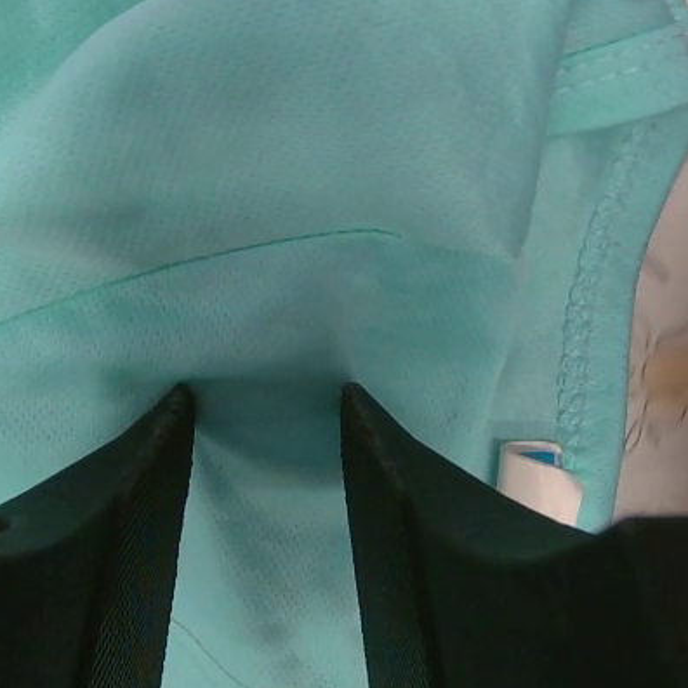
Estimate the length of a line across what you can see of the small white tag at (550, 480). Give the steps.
True size ≈ 2.0 cm
Edge pixels: (501, 464), (581, 491)
Apparent size = √((581 - 501)² + (491 - 464)²) = 84 px
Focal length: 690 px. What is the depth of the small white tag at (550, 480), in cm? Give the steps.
Distance = focal length × true size / apparent size = 690 × 2.0 / 84 = 16.4 cm
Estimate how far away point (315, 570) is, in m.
0.159
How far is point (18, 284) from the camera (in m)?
0.133
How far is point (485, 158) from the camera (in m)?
0.125
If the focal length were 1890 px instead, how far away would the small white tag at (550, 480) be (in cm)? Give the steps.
Distance = focal length × true size / apparent size = 1890 × 2.0 / 84 = 45.0 cm
